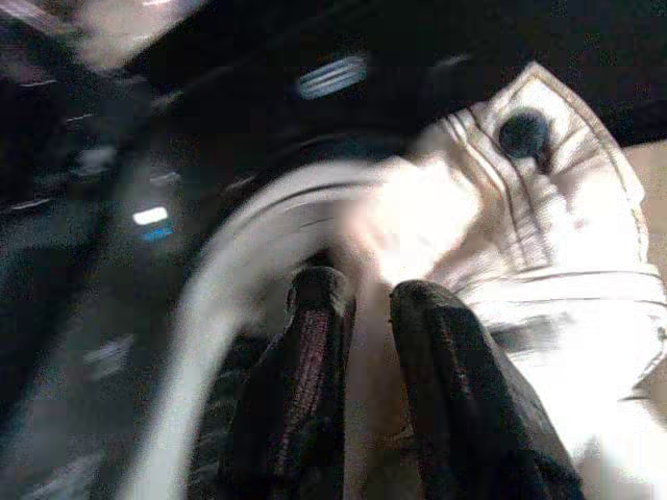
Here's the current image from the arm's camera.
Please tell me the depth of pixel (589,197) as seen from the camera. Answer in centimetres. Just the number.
12

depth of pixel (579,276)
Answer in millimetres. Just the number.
113

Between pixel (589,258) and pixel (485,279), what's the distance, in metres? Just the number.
0.03

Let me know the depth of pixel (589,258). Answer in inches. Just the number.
5

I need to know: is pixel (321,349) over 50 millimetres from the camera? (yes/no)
yes

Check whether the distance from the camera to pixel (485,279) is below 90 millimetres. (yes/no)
no

